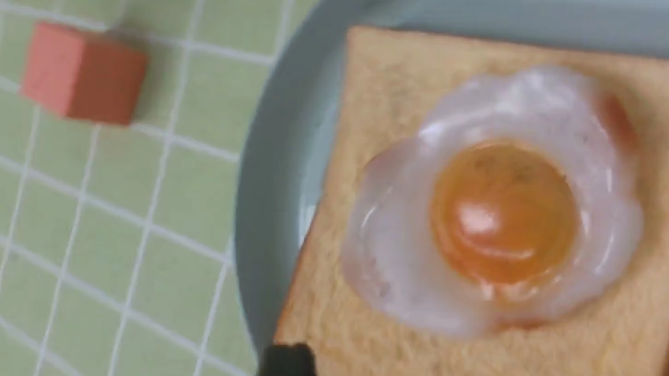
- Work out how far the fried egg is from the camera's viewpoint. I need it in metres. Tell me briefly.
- It's about 0.223 metres away.
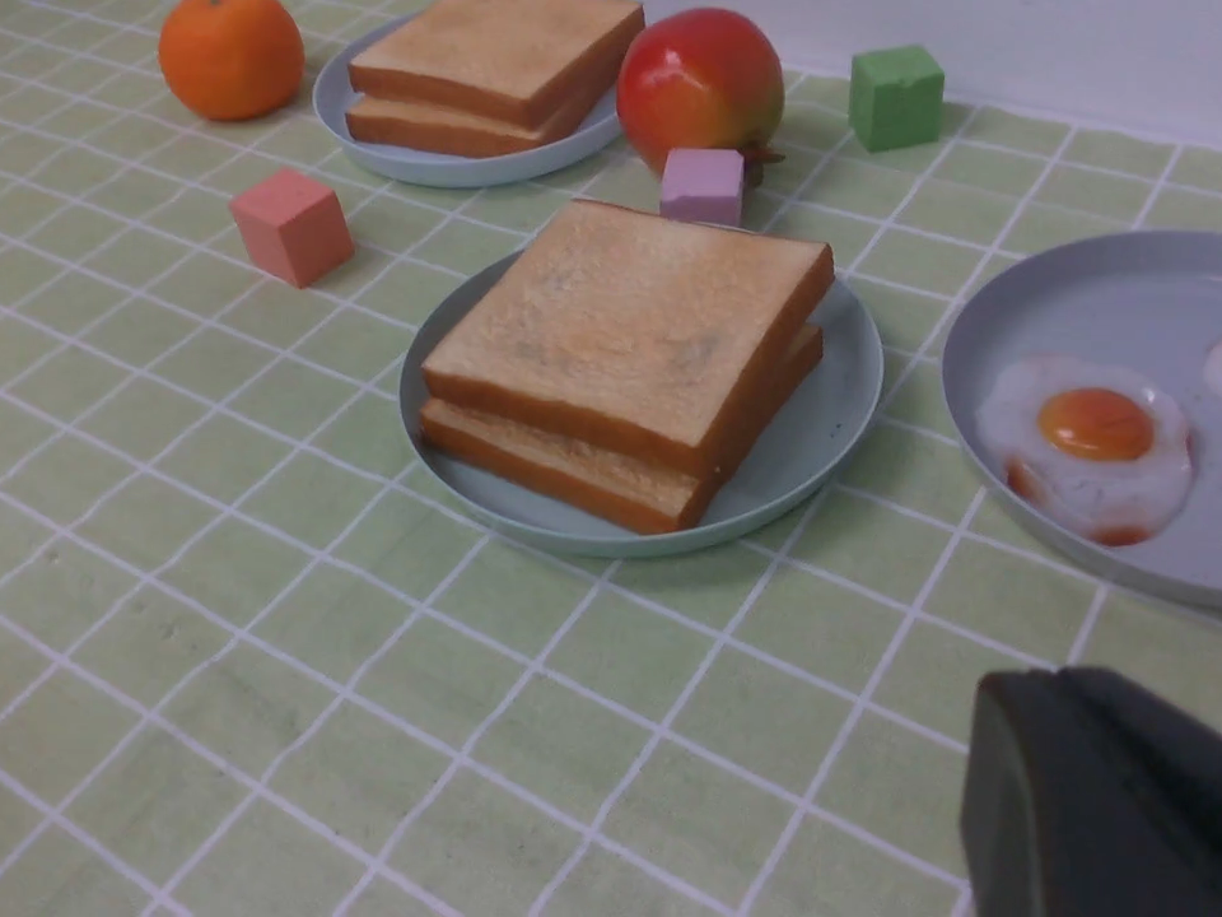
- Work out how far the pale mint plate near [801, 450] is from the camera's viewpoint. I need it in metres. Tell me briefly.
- It's about 0.428 metres away.
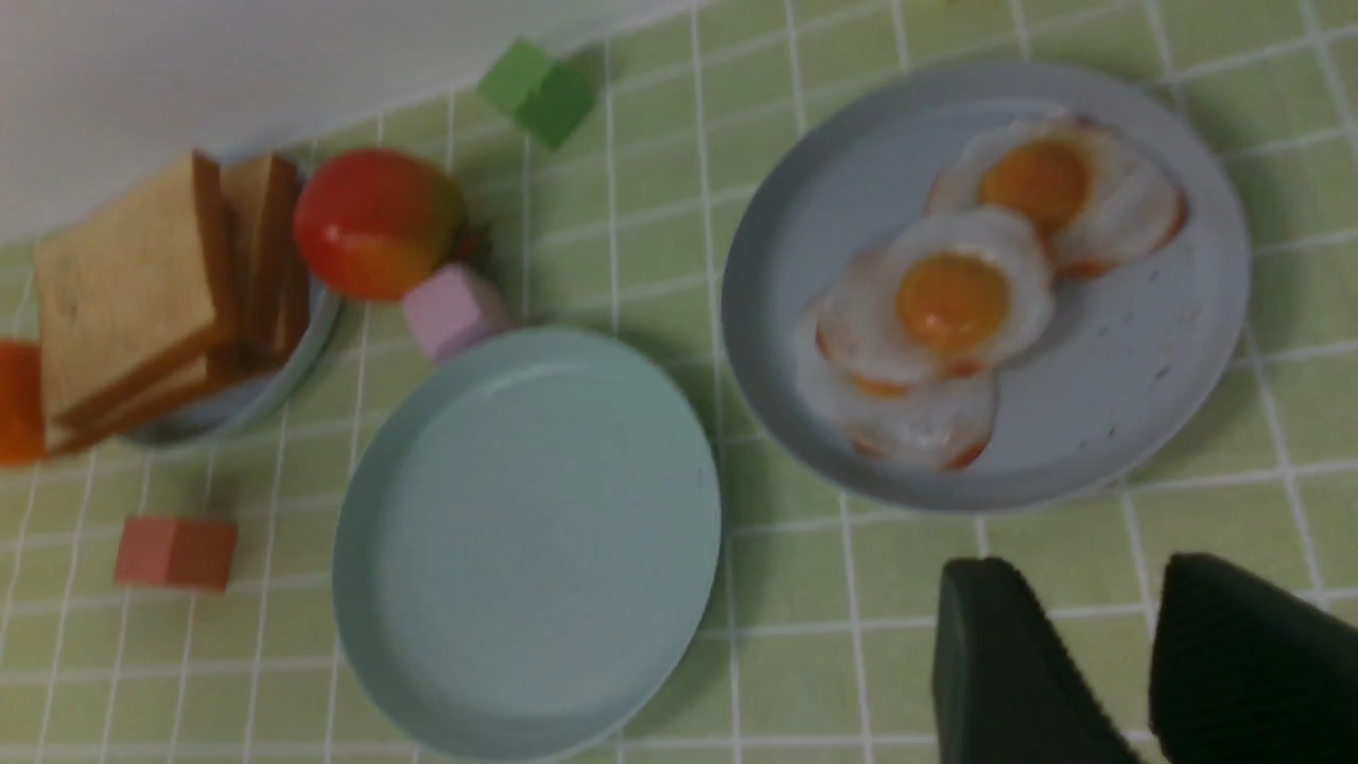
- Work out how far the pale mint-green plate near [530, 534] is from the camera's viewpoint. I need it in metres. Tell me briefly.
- It's about 0.414 metres away.
